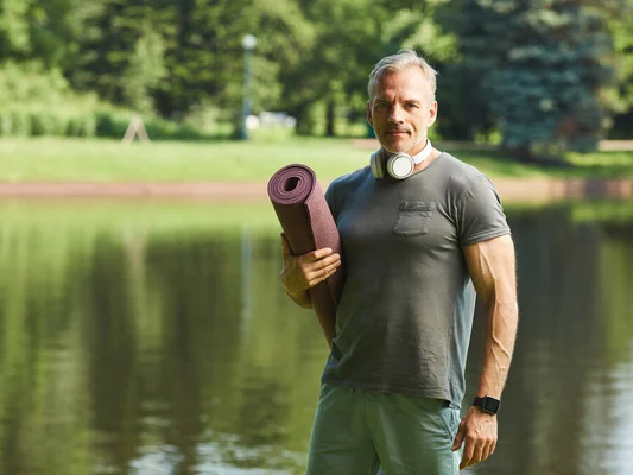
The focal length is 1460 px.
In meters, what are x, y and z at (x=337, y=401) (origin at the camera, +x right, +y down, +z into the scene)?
(0.06, 0.47, 4.20)

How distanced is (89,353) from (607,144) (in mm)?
50124

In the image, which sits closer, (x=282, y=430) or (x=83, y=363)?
(x=282, y=430)

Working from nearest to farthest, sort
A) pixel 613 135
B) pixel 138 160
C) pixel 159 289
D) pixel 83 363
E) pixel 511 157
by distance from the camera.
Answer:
1. pixel 83 363
2. pixel 159 289
3. pixel 138 160
4. pixel 511 157
5. pixel 613 135

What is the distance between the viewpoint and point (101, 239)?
75.5ft

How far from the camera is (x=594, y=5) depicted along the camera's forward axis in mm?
52199

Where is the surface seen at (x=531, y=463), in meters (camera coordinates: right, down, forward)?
(1.19, 1.25, 8.11)

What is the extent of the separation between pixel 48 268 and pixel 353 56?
54.8m

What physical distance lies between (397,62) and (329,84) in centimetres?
7073

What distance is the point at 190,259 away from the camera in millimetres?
20066

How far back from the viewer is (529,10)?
163 ft

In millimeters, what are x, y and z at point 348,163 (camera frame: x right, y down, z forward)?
(917, -2122, 41842)

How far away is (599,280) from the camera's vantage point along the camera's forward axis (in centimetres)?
1793

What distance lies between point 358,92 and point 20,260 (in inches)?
2157

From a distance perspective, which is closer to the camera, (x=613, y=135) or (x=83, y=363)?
(x=83, y=363)

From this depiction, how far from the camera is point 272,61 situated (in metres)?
72.3

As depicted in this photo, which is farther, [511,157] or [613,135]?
[613,135]

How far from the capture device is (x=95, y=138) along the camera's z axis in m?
49.0

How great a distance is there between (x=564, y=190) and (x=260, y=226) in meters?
17.6

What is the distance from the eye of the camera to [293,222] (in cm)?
400

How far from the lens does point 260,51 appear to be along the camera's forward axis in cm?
6932

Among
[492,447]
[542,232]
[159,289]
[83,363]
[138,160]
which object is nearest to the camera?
[492,447]

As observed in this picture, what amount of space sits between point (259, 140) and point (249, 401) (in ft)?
164
